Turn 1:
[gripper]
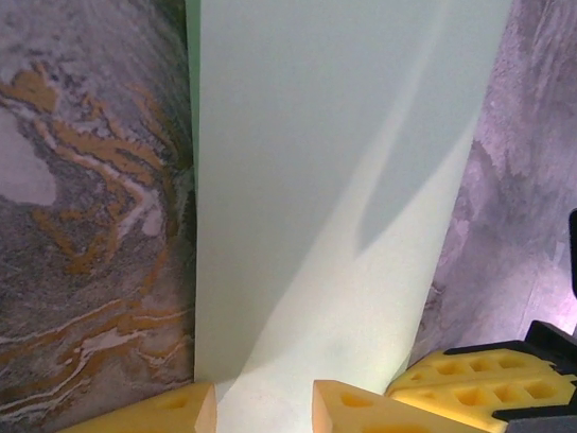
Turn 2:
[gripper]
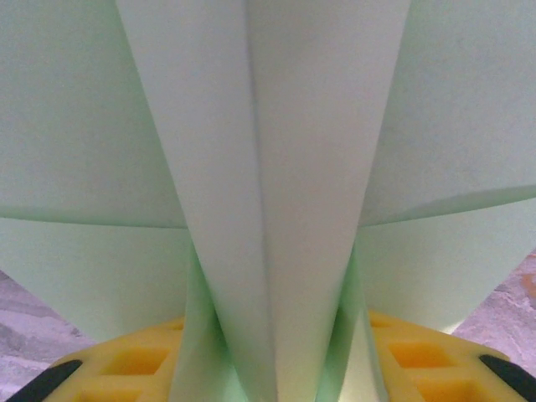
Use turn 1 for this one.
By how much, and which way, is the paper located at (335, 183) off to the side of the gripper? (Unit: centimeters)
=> Probably 1.7 cm right.
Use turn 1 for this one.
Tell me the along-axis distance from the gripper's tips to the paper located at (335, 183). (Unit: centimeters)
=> 2.8 cm from the fingertips.
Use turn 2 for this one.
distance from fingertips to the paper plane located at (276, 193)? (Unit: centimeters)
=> About 4.5 cm straight-line.
